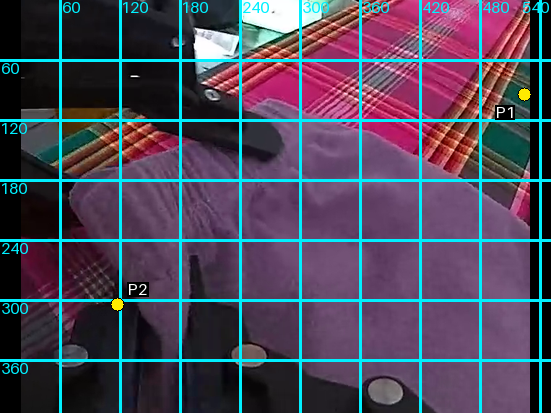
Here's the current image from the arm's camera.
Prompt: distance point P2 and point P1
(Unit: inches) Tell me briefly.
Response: Straight line: 13.4 inches.

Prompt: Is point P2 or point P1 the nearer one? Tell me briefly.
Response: Point P2 is nearer the lens.

